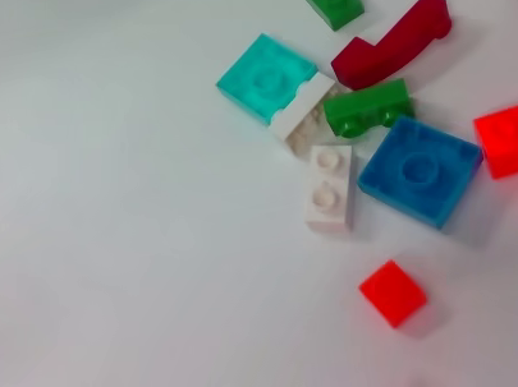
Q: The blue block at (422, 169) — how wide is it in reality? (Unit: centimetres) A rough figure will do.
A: 3 cm
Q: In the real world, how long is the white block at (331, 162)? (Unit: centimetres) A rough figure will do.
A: 3 cm
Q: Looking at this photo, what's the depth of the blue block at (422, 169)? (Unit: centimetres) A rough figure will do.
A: 28 cm
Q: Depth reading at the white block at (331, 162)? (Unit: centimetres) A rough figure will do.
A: 30 cm
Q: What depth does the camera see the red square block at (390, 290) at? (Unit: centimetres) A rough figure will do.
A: 27 cm
